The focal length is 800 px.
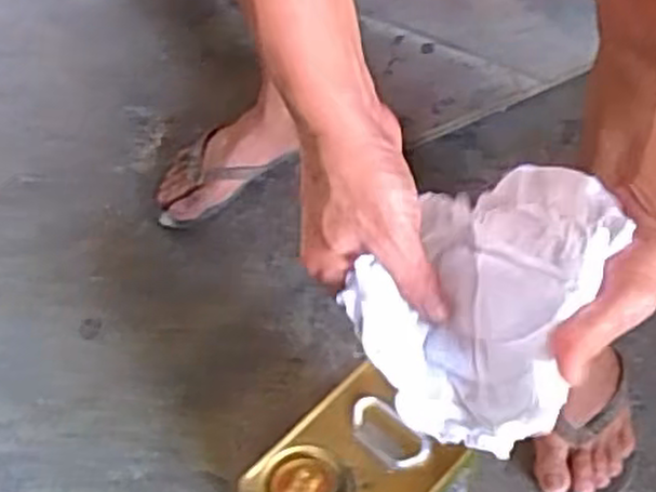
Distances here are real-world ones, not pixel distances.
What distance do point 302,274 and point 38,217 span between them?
0.387m

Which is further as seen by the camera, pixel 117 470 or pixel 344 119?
pixel 117 470

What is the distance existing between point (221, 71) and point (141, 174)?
0.703 ft

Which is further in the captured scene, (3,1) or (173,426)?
(3,1)

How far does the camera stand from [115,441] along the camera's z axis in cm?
89.0

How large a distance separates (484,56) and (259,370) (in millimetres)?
579

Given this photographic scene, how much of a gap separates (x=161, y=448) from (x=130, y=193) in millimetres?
371

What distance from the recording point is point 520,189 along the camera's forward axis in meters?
0.489

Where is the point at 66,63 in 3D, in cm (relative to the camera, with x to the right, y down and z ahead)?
(-41.2, -28.9, 128.3)

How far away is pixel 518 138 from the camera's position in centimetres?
110.4

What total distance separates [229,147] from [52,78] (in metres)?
0.400

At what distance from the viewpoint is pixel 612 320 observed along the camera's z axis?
15.21 inches

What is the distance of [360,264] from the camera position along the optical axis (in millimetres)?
434

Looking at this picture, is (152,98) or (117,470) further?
(152,98)

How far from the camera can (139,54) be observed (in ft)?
4.161

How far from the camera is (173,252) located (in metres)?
1.025

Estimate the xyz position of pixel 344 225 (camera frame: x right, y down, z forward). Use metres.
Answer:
(0.009, -0.011, 0.424)

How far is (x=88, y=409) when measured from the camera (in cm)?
92.1

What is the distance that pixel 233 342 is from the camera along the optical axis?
94.1 cm

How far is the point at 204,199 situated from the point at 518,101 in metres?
0.466

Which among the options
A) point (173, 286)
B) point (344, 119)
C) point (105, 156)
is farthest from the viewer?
point (105, 156)

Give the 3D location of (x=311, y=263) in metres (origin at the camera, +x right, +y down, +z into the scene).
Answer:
(-0.009, 0.010, 0.445)

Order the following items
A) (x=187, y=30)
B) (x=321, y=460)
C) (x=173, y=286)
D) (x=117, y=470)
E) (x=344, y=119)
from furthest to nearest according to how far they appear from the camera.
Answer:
1. (x=187, y=30)
2. (x=173, y=286)
3. (x=117, y=470)
4. (x=321, y=460)
5. (x=344, y=119)
